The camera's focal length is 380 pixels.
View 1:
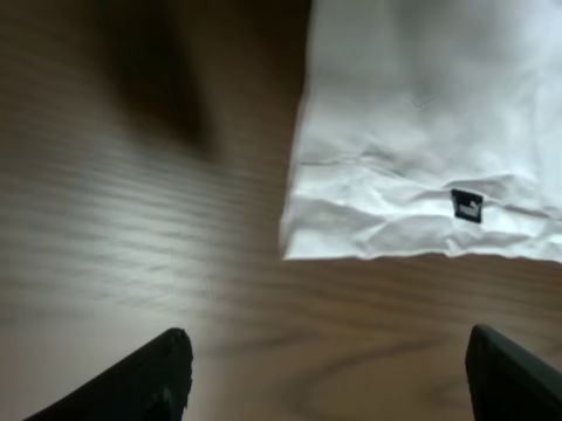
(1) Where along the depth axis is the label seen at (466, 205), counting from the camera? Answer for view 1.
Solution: 161 mm
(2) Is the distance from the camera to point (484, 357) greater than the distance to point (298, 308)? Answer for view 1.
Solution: Nope
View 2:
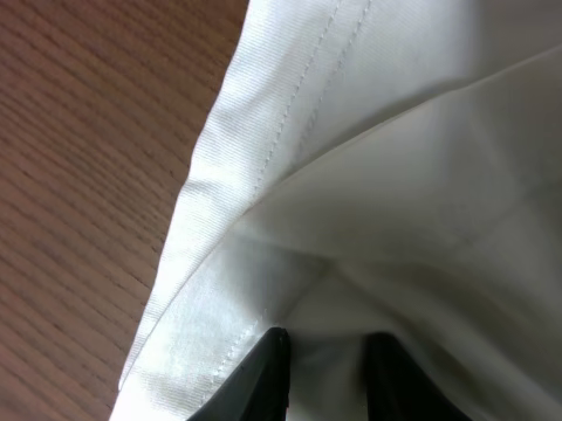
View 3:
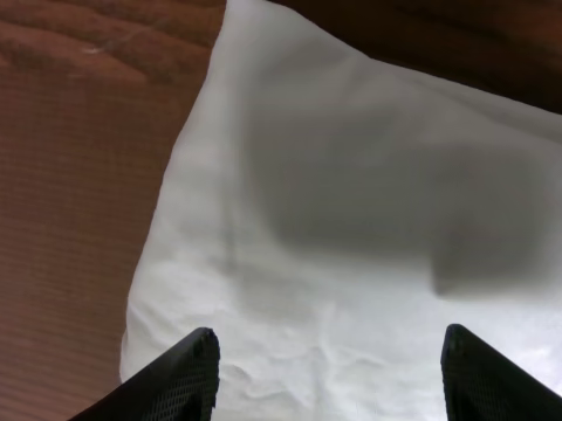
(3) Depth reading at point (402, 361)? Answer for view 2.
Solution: 71 mm
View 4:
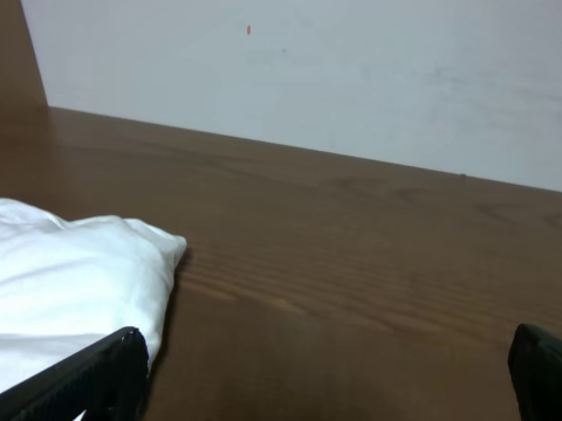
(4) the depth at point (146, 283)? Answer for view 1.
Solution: 151 mm
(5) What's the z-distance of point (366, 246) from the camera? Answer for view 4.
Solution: 409 mm
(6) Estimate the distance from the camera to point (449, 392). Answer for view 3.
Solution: 86 mm
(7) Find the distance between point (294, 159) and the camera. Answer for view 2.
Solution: 92 mm
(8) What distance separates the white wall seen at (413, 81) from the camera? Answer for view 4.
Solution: 534 mm
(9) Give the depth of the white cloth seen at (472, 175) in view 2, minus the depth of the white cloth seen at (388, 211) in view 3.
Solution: -47 mm
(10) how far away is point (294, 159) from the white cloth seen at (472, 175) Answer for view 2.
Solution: 42 mm
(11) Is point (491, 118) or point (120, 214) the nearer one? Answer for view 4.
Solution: Point (120, 214)
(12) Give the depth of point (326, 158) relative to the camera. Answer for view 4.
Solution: 598 mm
